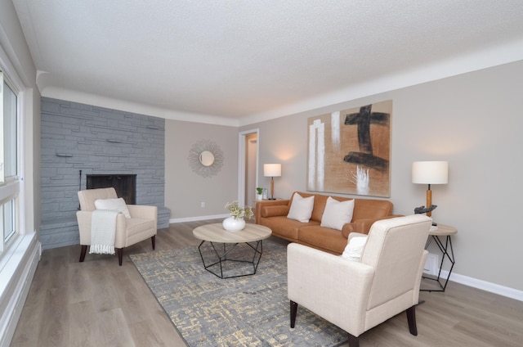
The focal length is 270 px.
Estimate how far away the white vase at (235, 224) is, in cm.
321.7
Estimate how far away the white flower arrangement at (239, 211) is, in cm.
321.5
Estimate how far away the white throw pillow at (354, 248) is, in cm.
174.9
